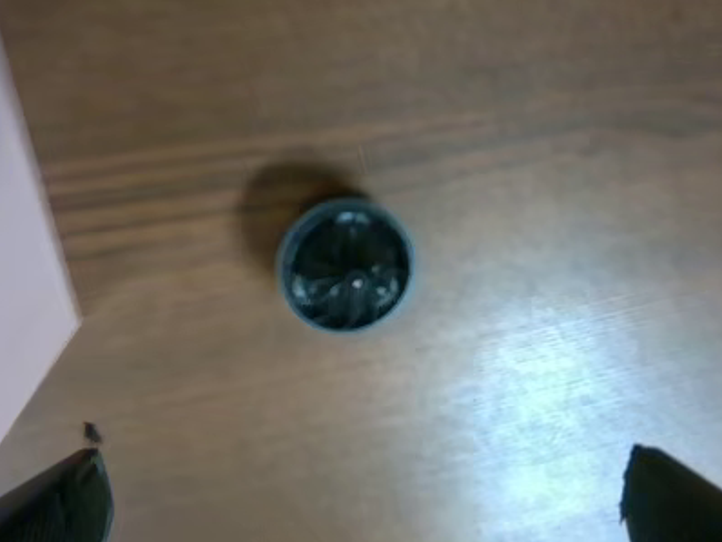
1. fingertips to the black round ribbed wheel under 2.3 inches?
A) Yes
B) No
B) No
